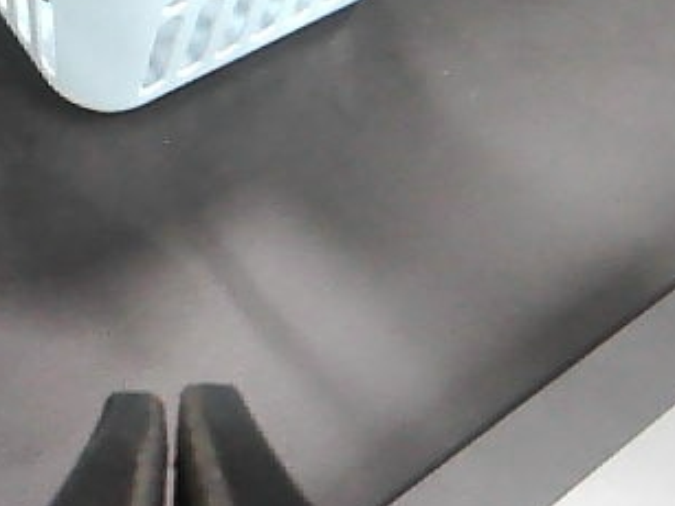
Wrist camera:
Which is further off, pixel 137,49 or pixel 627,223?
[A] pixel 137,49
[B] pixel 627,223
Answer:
B
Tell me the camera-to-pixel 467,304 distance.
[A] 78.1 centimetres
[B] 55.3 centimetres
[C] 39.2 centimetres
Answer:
C
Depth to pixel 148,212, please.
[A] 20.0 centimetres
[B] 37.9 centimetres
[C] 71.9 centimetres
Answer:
B
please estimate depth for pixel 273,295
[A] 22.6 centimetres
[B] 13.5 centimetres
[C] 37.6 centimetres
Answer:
C
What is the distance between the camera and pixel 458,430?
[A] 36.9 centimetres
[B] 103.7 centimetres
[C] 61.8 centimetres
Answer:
A
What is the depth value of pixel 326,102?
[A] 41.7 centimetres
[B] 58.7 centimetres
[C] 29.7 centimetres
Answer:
A
